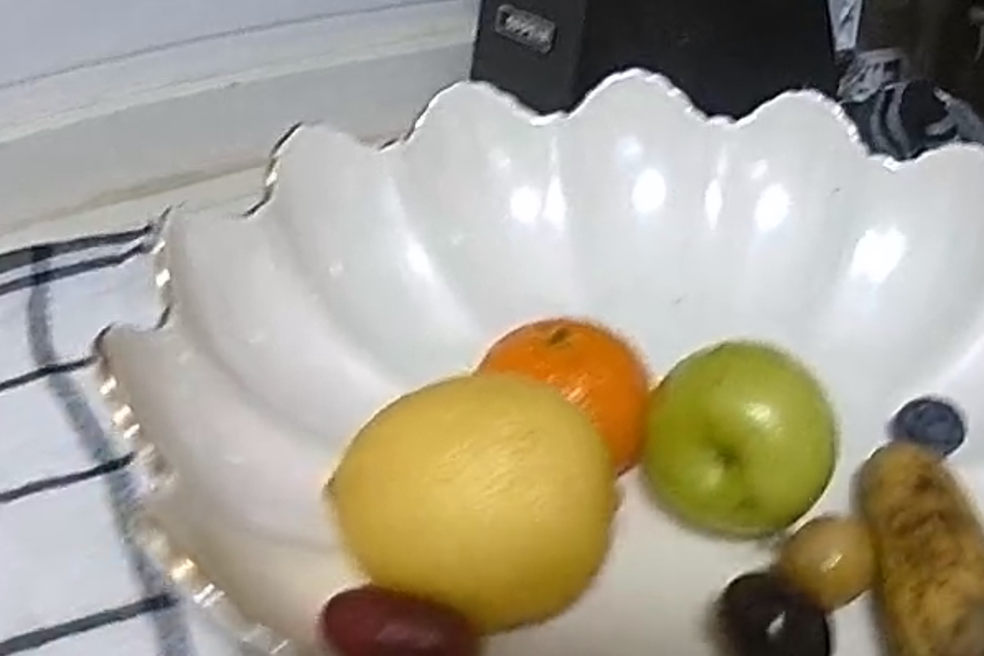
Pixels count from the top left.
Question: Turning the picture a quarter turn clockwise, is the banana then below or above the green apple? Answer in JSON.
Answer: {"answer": "below"}

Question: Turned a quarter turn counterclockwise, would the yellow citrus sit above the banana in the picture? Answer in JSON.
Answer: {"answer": "no"}

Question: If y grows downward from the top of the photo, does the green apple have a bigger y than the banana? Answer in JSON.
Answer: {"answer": "no"}

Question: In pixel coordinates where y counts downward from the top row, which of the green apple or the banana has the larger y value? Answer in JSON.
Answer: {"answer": "the banana"}

